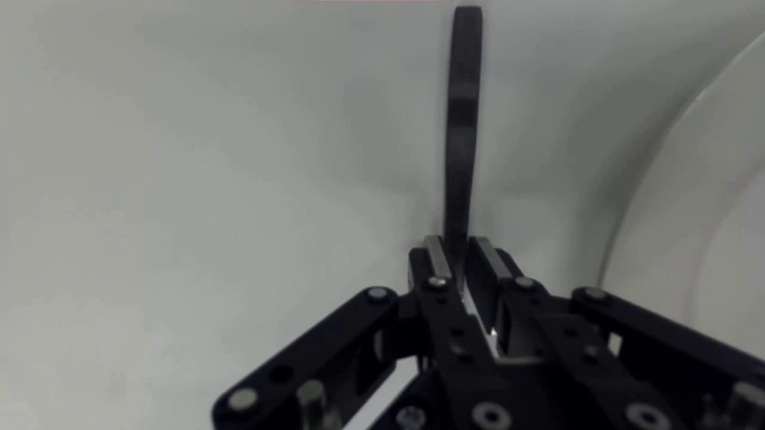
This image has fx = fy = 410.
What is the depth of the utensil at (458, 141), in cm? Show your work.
Real size ≈ 1.2 cm
Edge pixels: (445, 141), (476, 143)
Size in pixels = sqrt((476 - 445)^2 + (143 - 141)^2) = 31 px
Depth = focal length * real size / size in pixels = 410 * 1.2 / 31 = 15.9 cm
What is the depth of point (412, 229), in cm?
16.7
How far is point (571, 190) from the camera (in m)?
0.160
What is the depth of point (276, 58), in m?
0.155
